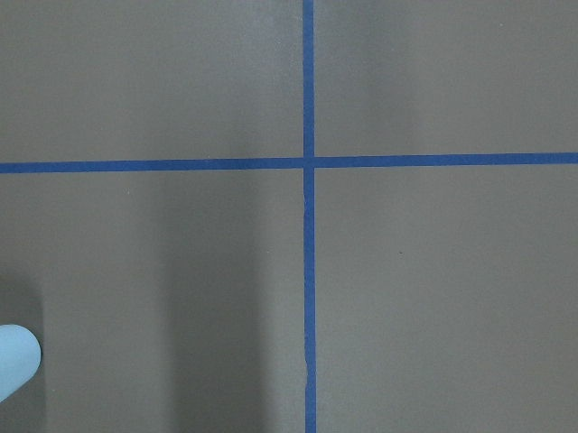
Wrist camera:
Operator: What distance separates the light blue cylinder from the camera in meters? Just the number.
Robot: 0.364
